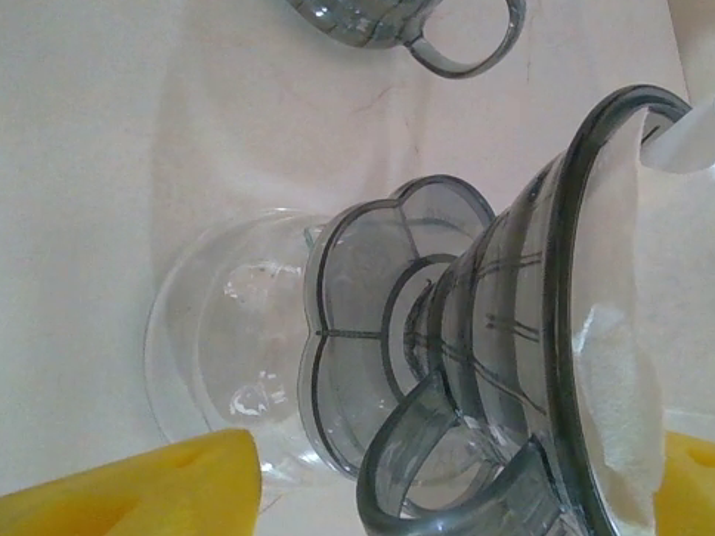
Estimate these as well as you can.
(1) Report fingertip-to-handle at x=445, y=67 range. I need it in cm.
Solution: About 23.2 cm straight-line.
